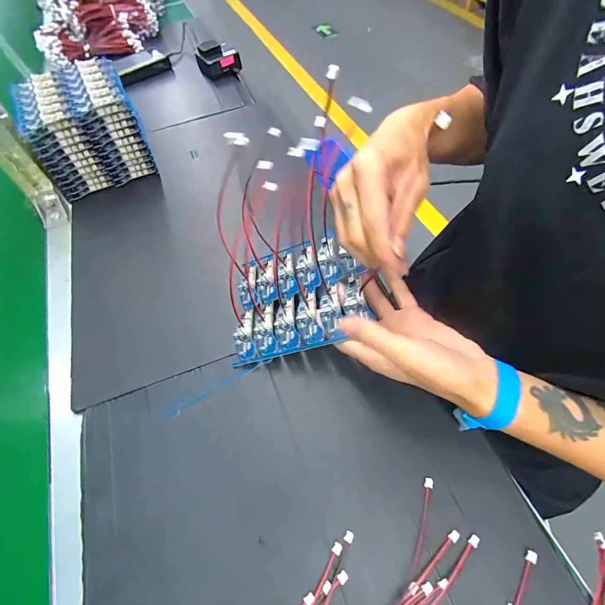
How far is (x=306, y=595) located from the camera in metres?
0.26

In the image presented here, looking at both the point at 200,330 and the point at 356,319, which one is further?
the point at 200,330

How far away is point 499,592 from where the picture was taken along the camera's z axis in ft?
0.83

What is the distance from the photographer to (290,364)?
0.36 meters

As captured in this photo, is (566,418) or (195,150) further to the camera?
(195,150)

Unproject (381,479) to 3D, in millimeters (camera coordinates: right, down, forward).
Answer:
(70, 157, 301)

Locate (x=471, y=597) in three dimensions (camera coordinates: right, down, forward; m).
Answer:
(0.126, 0.220, 0.252)

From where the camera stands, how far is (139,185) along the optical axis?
545 mm

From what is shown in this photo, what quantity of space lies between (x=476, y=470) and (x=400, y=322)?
0.466 feet

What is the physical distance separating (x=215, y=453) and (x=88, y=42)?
929 millimetres

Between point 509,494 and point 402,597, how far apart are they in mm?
119

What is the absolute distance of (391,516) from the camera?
0.28 m

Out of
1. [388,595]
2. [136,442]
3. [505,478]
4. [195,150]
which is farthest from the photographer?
[195,150]

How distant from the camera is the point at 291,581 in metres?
0.27

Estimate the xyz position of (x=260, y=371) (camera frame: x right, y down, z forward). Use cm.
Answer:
(-4.5, 7.2, 35.7)

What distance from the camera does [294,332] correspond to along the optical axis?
0.34 meters

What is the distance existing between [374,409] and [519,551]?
150mm

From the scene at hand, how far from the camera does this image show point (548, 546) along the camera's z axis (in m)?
0.26

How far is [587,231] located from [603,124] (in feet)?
0.20

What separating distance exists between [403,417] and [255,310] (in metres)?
0.19

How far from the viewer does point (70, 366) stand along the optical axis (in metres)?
0.40

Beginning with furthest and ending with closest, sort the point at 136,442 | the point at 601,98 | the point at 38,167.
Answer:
the point at 38,167, the point at 136,442, the point at 601,98

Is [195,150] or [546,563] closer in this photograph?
[546,563]
